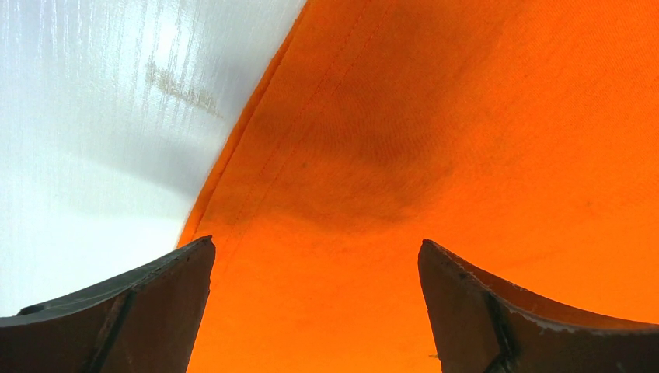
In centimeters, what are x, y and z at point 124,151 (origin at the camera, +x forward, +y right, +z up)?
(13.6, -8.6, 1.6)

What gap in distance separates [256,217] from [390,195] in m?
0.066

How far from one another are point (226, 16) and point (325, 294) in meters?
0.160

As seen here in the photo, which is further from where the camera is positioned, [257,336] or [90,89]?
[257,336]

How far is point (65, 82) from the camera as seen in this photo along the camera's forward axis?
0.117m

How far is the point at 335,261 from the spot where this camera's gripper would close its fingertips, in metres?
0.042

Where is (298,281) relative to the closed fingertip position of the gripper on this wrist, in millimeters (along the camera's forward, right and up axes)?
(49, -13, -30)

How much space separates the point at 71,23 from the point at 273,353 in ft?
0.772

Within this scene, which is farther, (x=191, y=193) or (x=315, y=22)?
(x=191, y=193)

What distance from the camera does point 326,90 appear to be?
0.400 ft

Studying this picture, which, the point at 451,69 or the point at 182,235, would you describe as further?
the point at 182,235

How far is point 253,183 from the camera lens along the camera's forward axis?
0.489ft

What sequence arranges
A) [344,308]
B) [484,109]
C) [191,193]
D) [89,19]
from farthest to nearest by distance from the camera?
[344,308] → [191,193] → [484,109] → [89,19]

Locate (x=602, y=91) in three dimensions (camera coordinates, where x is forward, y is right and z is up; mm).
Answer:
(126, 102, 37)

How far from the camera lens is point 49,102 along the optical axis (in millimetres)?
121

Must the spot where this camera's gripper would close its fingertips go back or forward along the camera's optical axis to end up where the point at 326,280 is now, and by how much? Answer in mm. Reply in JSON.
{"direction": "forward", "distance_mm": 49}

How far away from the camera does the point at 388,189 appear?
154mm

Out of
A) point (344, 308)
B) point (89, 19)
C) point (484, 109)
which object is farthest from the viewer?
point (344, 308)

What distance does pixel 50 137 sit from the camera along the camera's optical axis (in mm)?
131

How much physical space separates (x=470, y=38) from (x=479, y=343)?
95 mm

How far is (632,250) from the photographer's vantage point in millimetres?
189

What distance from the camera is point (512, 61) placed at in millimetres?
118

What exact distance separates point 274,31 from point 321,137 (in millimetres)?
43

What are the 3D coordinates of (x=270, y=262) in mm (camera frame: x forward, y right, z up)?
(185, -36, -40)

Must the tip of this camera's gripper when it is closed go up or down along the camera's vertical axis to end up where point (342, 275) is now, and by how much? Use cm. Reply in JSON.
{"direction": "down", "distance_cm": 2.6}

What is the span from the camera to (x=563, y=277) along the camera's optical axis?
0.204m

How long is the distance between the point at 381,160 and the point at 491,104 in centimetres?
4.8
